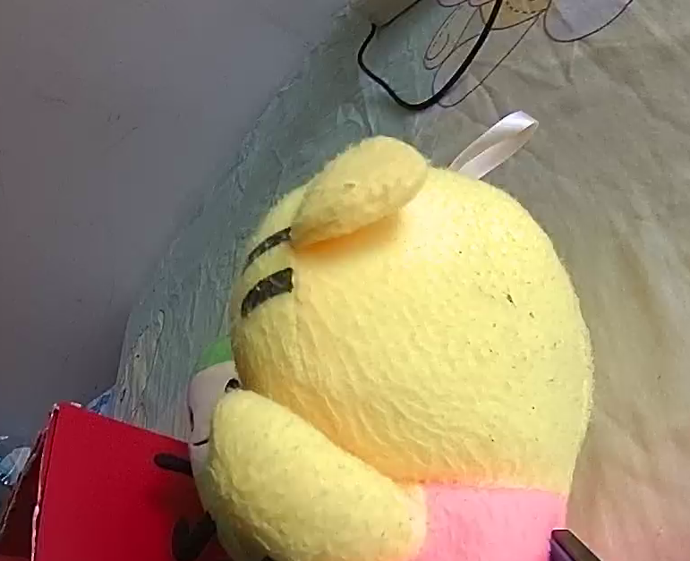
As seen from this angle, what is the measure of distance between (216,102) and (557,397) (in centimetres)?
66.2

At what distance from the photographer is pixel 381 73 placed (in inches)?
19.34

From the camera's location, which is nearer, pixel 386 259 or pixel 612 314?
pixel 386 259

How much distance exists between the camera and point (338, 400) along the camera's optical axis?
0.382 feet

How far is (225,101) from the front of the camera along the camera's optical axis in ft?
2.349

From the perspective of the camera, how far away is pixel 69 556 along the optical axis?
0.325 m

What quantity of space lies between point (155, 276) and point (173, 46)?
0.313 m

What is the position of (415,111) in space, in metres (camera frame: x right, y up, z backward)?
(0.043, 0.109, -0.419)

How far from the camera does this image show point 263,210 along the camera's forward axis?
59.2 centimetres

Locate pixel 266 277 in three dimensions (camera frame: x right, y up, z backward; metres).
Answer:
(-0.015, 0.001, -0.128)

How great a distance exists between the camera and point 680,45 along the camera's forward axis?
244 mm

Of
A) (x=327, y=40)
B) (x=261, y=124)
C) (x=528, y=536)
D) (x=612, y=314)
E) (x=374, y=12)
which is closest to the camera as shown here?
(x=528, y=536)

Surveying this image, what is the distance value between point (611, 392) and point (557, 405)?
103mm

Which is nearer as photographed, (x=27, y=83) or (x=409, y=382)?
(x=409, y=382)

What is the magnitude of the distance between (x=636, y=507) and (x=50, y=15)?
0.692m

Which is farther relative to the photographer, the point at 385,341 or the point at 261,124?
the point at 261,124

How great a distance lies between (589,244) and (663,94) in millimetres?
72

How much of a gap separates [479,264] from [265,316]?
4.0 centimetres

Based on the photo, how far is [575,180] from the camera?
0.268 metres

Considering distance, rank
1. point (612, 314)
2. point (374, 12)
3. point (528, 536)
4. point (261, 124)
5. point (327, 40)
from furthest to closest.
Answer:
point (261, 124) → point (327, 40) → point (374, 12) → point (612, 314) → point (528, 536)

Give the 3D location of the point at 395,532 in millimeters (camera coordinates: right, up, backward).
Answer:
(8, -42, -106)

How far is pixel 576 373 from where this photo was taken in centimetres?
12.4

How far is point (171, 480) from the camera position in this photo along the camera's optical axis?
1.311 feet
